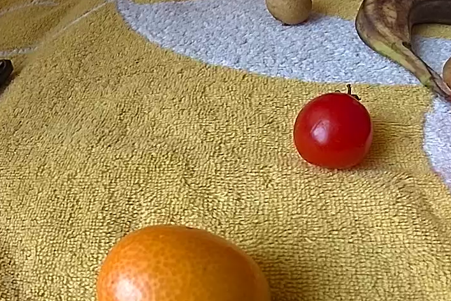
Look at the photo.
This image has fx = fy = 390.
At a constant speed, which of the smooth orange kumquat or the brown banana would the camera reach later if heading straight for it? the brown banana
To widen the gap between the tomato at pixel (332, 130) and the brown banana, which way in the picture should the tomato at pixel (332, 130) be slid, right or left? left
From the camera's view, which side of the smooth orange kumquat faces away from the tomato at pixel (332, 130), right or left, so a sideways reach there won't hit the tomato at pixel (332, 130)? left
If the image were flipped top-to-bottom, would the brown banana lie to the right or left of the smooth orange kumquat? right
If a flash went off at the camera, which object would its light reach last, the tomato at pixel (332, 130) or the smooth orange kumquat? the tomato
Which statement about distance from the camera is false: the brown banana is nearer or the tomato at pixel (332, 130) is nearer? the brown banana is nearer
